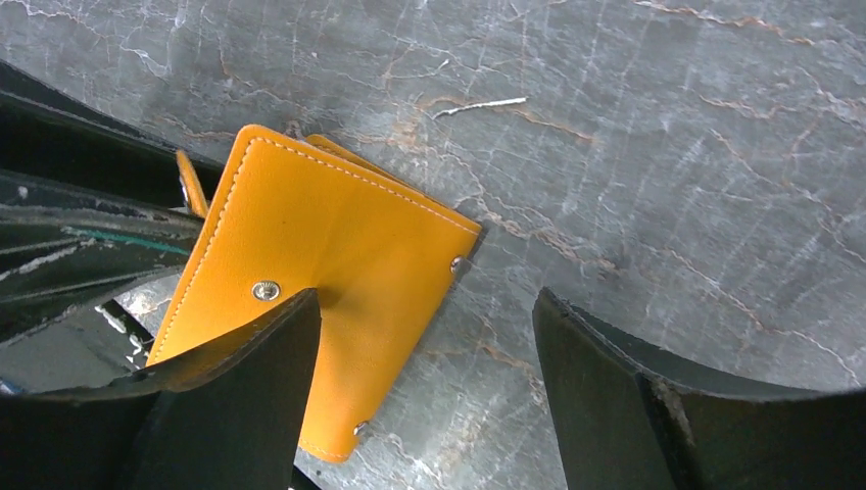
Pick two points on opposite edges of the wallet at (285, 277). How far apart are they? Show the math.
Real span ≈ 7.9 cm
Endpoints: (201, 231), (412, 348)
Span in the image = sqrt((412 - 201)^2 + (348 - 231)^2) = 241 px
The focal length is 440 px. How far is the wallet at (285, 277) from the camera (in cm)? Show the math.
Depth = focal length * real span / span in the image = 440 * 7.9 / 241 = 14.4 cm
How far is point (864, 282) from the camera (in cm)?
14.0
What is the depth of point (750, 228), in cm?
14.5
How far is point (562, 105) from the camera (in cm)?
15.5
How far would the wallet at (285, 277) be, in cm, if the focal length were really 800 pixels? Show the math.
Depth = focal length * real span / span in the image = 800 * 7.9 / 241 = 26.2 cm
